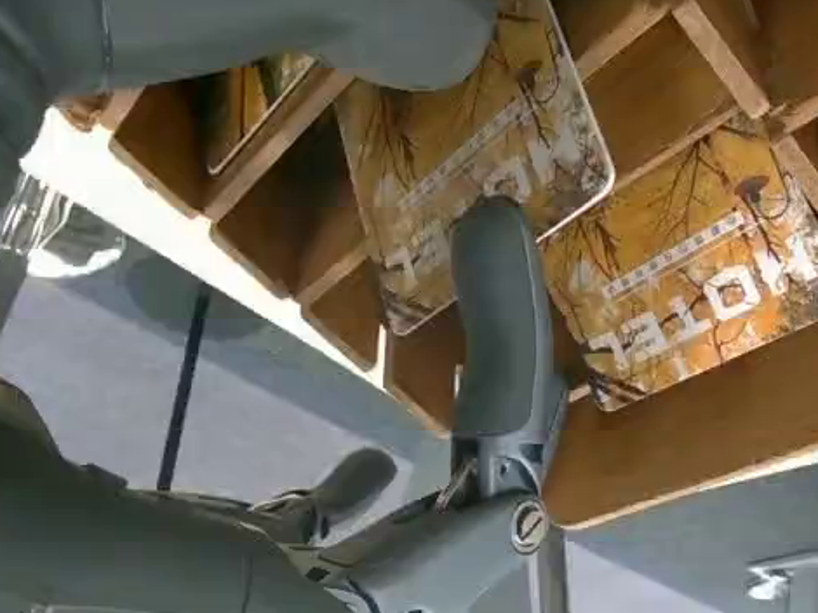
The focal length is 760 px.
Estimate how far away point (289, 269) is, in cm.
16.5
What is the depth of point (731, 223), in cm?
13.5
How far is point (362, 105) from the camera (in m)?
0.143
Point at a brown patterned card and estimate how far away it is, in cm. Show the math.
Position in the image: (693, 270)
Edges: (566, 315), (808, 207)
Apparent size = √((808 − 566)² + (315 − 207)²) = 265 px
True size ≈ 5.1 cm
Depth = focal length × true size / apparent size = 760 × 5.1 / 265 = 14.6 cm
